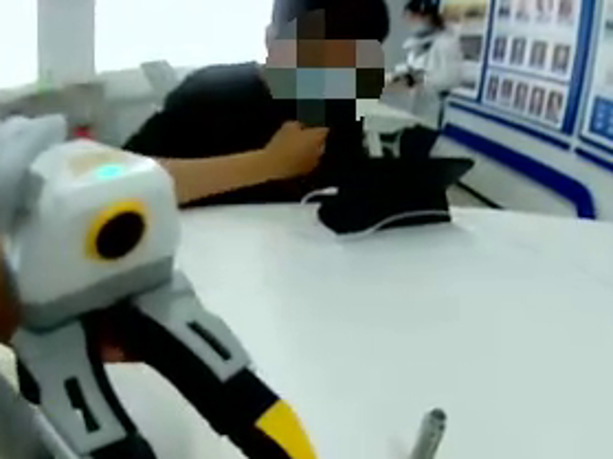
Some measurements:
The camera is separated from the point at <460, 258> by 0.62 metres.
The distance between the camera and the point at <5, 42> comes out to 3.64 metres.
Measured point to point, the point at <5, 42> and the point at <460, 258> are 4.83 metres apart.
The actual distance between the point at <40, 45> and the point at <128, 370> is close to 4.70 metres.
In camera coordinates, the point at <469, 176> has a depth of 3.82 metres.
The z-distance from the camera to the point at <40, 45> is 3.79 metres.
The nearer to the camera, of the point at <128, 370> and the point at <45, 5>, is the point at <128, 370>.
